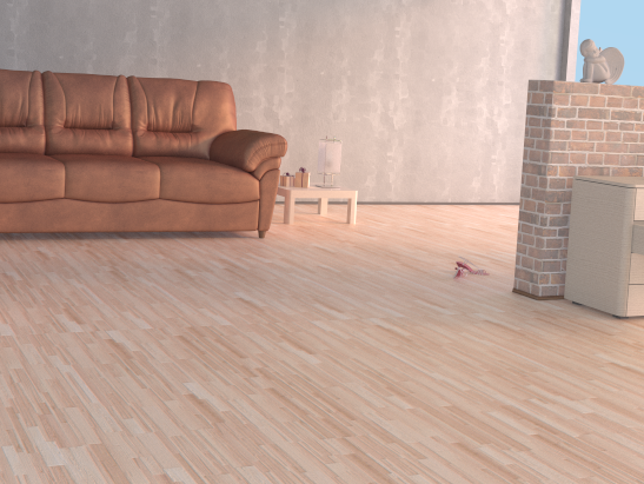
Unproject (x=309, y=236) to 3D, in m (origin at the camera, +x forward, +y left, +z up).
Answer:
(6.74, 0.08, 0.04)

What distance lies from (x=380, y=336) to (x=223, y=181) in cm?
241

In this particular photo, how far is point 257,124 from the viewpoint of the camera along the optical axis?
324 inches

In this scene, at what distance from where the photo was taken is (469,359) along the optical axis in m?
3.89

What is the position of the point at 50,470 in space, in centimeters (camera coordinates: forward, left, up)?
(259, 66, -55)

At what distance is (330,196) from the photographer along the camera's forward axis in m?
7.34

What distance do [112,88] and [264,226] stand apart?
4.48ft

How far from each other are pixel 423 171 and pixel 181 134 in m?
2.75

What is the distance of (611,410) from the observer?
11.1 ft

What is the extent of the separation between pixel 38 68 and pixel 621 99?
13.9 ft

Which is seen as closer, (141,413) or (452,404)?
(141,413)

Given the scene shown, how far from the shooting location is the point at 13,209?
5.82 metres

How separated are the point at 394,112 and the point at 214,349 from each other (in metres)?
5.24

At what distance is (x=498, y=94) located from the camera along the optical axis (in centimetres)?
915

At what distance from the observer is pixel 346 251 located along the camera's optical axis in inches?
245

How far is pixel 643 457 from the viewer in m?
2.95

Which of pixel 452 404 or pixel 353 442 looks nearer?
pixel 353 442

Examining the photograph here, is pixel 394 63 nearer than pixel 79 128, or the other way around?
pixel 79 128

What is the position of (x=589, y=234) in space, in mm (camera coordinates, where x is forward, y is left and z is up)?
(4891, -1243, 35)

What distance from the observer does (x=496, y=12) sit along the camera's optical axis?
355 inches

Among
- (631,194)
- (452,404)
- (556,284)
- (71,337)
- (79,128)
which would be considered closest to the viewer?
(452,404)

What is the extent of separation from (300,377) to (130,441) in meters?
0.83

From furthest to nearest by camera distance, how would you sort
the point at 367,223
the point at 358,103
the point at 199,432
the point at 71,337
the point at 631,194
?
the point at 358,103
the point at 367,223
the point at 631,194
the point at 71,337
the point at 199,432
